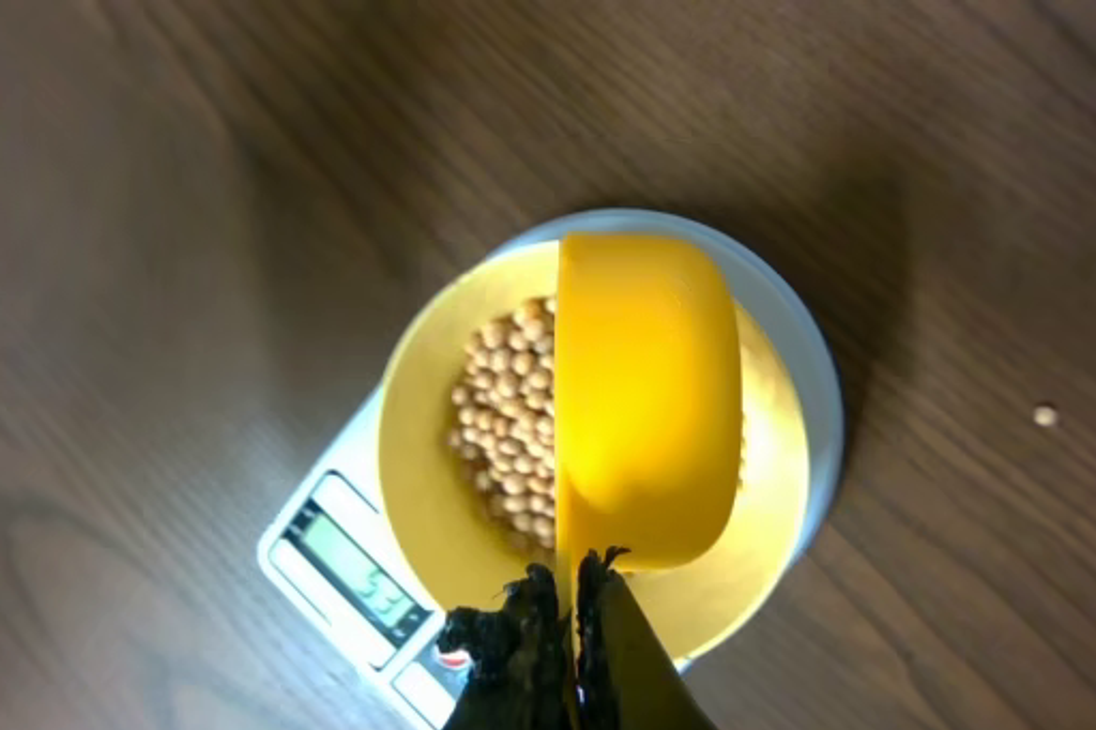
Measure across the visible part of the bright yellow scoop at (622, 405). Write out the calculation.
True size: about 3.0 cm
Opposite edges: (557, 405), (739, 405)
Apparent size = 739 - 557 = 182 px
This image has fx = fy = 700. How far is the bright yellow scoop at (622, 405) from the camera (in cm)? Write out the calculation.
Depth = focal length * true size / apparent size = 700 * 3.0 / 182 = 11.5 cm
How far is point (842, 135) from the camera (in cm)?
24.5
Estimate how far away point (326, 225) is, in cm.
28.9
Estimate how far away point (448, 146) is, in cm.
27.6
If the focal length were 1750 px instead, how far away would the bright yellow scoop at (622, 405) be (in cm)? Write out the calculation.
Depth = focal length * true size / apparent size = 1750 * 3.0 / 182 = 28.8 cm
